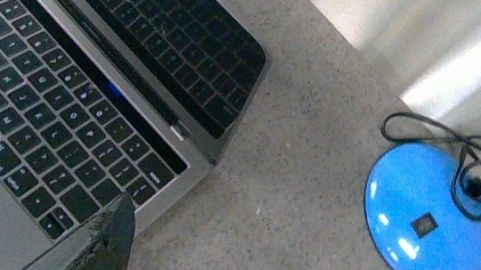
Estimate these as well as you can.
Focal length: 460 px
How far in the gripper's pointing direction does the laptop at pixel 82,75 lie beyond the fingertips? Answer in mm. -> 243 millimetres.
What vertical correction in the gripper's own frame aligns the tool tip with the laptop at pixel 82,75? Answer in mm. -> The gripper should go 89 millimetres down.
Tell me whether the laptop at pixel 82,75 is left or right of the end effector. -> It's left for the laptop at pixel 82,75.
